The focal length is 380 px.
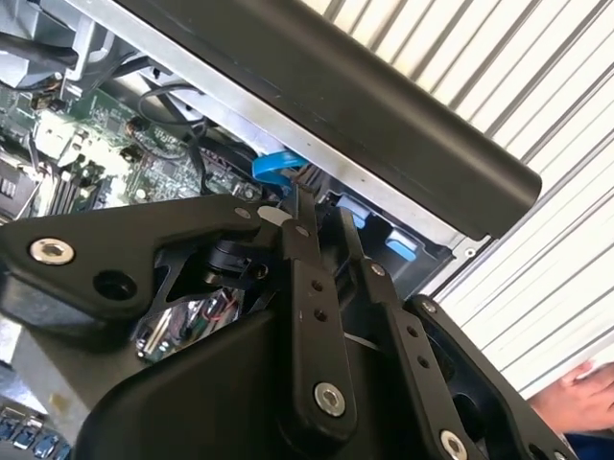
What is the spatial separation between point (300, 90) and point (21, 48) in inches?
7.50

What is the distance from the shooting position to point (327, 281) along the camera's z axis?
0.099 meters

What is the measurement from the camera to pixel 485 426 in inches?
3.54

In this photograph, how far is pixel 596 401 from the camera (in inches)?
21.19

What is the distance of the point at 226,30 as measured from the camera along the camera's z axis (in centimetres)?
14.7

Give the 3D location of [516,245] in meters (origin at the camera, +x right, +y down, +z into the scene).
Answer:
(0.194, 0.016, 0.348)

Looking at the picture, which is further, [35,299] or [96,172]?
[96,172]

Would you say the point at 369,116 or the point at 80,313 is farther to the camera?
the point at 369,116

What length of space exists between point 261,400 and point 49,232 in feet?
0.166

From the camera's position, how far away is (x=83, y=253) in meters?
0.071

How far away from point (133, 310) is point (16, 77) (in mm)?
258

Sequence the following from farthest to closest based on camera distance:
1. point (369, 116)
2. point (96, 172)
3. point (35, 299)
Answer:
point (96, 172), point (369, 116), point (35, 299)

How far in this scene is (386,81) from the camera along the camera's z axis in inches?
6.05

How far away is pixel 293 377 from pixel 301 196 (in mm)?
99

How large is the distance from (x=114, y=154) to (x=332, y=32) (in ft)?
0.884

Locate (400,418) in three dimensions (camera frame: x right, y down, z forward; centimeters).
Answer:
(1.9, 3.7, 7.4)

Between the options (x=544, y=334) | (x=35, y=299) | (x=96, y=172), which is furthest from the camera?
(x=544, y=334)

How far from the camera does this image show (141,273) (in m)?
0.073

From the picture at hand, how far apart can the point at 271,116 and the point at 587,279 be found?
0.351 m

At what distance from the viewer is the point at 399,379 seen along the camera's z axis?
0.263ft

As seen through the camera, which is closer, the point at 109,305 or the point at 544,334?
the point at 109,305

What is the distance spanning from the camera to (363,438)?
0.225ft

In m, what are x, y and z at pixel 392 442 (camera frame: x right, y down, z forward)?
(0.016, 0.040, 0.071)
